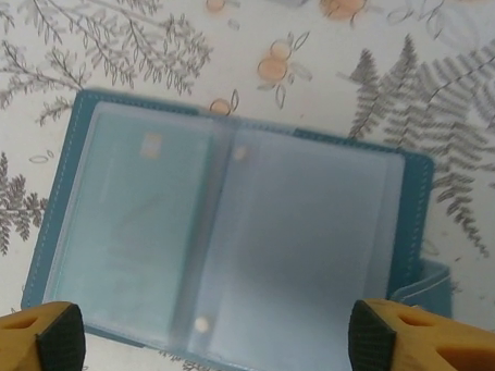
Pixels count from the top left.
What's the distance to the steel-blue bifold card holder at (214, 240) from the camera position?
(A) 179 mm (B) 108 mm (C) 298 mm (D) 495 mm
(A)
Okay, and how long is the steel-blue bifold card holder at (214, 240)?
(A) 174 mm (B) 247 mm (C) 349 mm
(A)
Find the true width of the steel-blue bifold card holder at (214, 240).
(A) 103 mm (B) 289 mm (C) 146 mm (D) 205 mm
(A)
